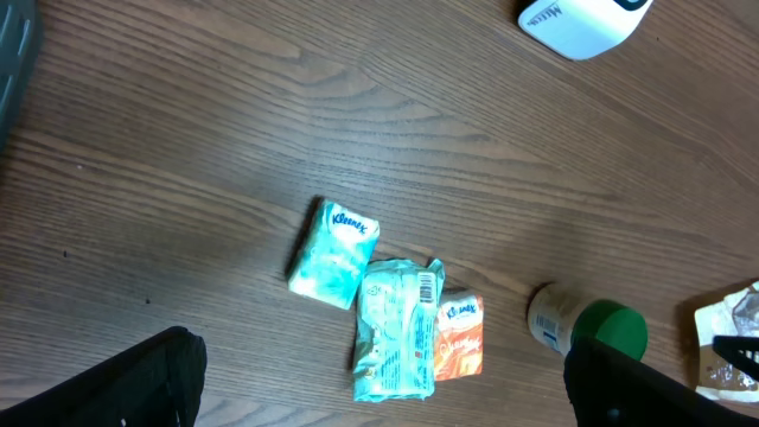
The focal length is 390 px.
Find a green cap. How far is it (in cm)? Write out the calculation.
Position in the image: (610, 322)
Opposite edges: (579, 317), (646, 336)
Span in pixels = sqrt((646 - 579)^2 + (336 - 317)^2) = 70 px
True span: about 6.1 cm
Distance = focal length * true span / span in pixels = 390 * 6.1 / 70 = 34.0 cm
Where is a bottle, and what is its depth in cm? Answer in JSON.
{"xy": [571, 314], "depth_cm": 35.2}
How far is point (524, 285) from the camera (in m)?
0.397
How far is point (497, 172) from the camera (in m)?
0.370
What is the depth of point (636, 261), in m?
0.448
